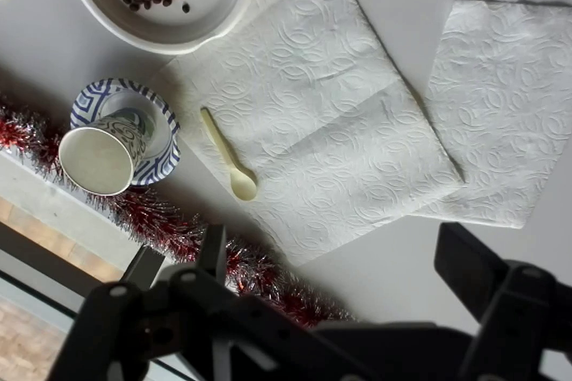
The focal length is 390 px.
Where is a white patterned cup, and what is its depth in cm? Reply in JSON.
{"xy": [102, 148], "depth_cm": 44.5}
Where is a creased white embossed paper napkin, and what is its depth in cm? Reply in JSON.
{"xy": [295, 81], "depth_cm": 48.4}
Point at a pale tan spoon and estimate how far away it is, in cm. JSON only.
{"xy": [243, 178], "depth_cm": 55.9}
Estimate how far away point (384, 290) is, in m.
0.642
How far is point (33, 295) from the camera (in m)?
0.713
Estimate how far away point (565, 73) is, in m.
0.448
